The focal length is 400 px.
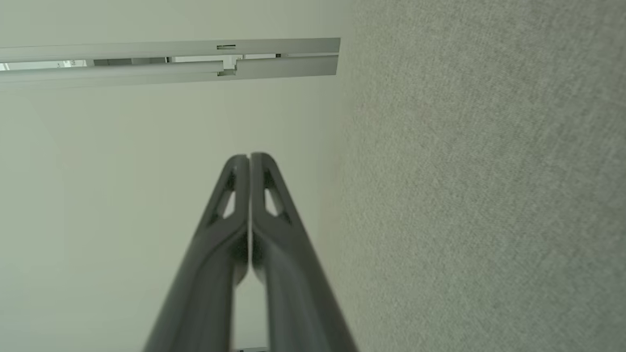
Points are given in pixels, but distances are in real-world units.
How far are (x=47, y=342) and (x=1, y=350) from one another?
154 mm

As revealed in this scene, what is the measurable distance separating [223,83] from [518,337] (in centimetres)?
65.5

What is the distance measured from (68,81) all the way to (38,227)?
1.288 ft

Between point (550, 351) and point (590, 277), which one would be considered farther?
point (550, 351)

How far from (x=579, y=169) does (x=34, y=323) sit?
4.177 feet

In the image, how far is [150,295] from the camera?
3.471 feet

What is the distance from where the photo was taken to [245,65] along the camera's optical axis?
74.4cm

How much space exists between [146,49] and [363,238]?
21.04 inches

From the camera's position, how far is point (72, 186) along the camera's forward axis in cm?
81.2

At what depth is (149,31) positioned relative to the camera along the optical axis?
665 mm

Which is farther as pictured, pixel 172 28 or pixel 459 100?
pixel 172 28

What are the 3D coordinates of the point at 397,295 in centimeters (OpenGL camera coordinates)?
(6.2, -9.0, -33.1)

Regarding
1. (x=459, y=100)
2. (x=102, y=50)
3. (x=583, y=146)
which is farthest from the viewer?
(x=102, y=50)

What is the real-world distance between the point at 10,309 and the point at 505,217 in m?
1.22

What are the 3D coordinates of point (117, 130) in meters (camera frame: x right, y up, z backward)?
(-0.399, 0.091, -0.762)

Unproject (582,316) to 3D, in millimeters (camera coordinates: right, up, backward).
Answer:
(102, -53, -178)

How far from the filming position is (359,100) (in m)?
0.38

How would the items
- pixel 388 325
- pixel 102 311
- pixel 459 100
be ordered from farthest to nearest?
1. pixel 102 311
2. pixel 388 325
3. pixel 459 100

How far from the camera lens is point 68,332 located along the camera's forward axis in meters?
1.07

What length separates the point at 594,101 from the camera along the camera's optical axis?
161 mm

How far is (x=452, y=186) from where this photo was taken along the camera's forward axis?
24.8 centimetres

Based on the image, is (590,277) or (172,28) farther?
(172,28)

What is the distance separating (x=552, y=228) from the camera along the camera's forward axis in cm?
18.6
